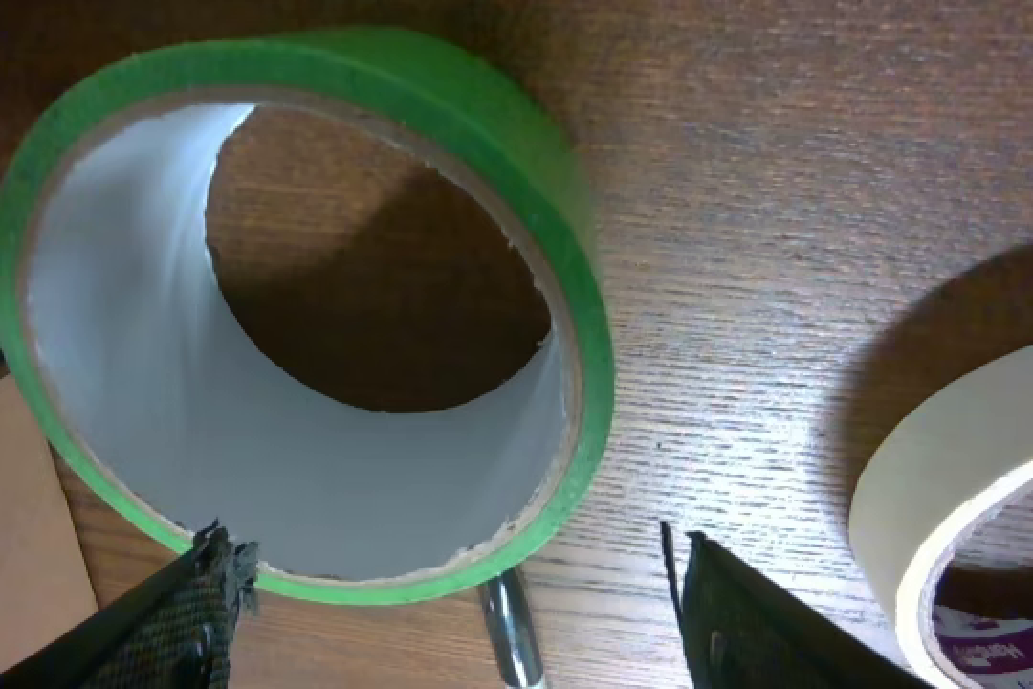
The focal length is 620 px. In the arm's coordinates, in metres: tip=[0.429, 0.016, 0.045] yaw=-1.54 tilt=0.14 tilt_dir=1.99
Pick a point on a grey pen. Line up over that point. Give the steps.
Grey pen: pixel (502, 594)
Going straight down, the gripper lands at: (466, 530)
Offset right in the image ≈ 0.004 m
Offset up in the image ≈ -0.060 m
Image right, in the arm's axes = (cos(yaw), sin(yaw)) = (cos(-1.54), sin(-1.54)) = (0.031, -1.000)
Image up, in the arm's axes = (-sin(yaw), cos(yaw)) = (1.000, 0.031)
Move = offset right * image right + offset up * image up = 0.004 * (0.031, -1.000) + (-0.060) * (1.000, 0.031) = (-0.060, -0.006) m
Goal = tip + move = (0.429, 0.016) + (-0.060, -0.006) = (0.369, 0.010) m
Length of the move = sqrt((-0.060)^2 + (-0.006)^2) = 0.060 m
Lined up before moving (within 0.02 m)? 0.060 >= 0.02, so no
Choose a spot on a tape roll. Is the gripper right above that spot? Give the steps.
Tape roll: pixel (396, 506)
Going straight down, the gripper lands at: (466, 530)
Offset right in the image ≈ -0.015 m
Offset up in the image ≈ -0.009 m, after correcting for the viewing angle (in raw pixels, the point is above the landing spot)
Image right, in the arm's axes = (cos(yaw), sin(yaw)) = (cos(-1.54), sin(-1.54)) = (0.031, -1.000)
Image up, in the arm's axes = (-sin(yaw), cos(yaw)) = (1.000, 0.031)
Move = offset right * image right + offset up * image up = -0.015 * (0.031, -1.000) + (-0.009) * (1.000, 0.031) = (-0.009, 0.015) m
Goal = tip + move = (0.429, 0.016) + (-0.009, 0.015) = (0.420, 0.031) m
Length of the move = sqrt((-0.009)^2 + 0.015^2) = 0.017 m
Lined up (within 0.02 m)? 0.017 < 0.02, so yes
